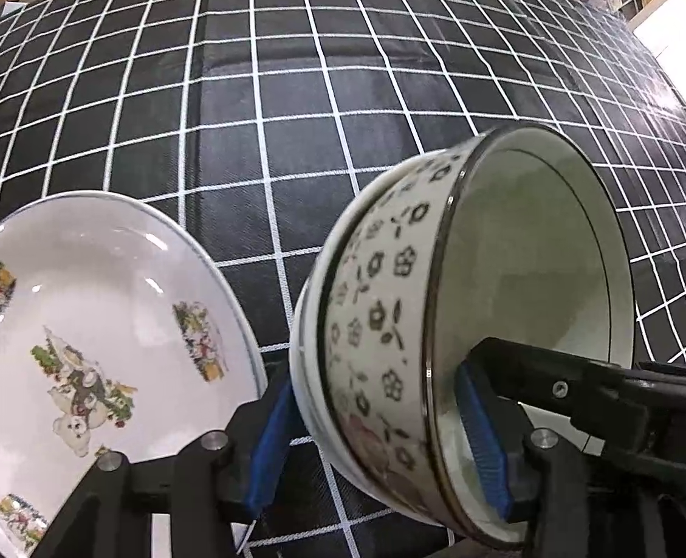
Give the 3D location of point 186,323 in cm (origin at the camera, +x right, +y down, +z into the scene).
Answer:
(-7.1, 2.0, 15.7)

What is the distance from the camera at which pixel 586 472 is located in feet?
0.193

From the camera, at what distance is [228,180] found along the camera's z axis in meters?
0.198

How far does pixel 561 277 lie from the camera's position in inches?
5.25

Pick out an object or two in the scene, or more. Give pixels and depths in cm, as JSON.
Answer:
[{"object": "picture-printed plate", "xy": [87, 347], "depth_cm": 14.9}, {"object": "nested bowls", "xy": [372, 347], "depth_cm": 8.0}, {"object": "counter", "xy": [372, 74], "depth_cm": 24.4}]

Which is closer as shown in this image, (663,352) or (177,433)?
(177,433)

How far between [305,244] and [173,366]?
0.090 m

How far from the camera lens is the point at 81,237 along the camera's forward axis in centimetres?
14.9

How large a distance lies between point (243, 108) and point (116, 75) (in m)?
0.116

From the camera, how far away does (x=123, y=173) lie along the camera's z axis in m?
0.188

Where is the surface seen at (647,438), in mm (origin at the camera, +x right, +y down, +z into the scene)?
(68, 38, 58)

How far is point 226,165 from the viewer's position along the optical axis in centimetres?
20.1

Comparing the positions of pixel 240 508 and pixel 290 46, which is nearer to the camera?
pixel 240 508

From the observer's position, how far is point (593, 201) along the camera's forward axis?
119 millimetres

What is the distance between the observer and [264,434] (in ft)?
0.279

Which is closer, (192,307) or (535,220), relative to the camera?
(535,220)

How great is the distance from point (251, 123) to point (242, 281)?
10.2 centimetres

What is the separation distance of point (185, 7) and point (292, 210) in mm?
238
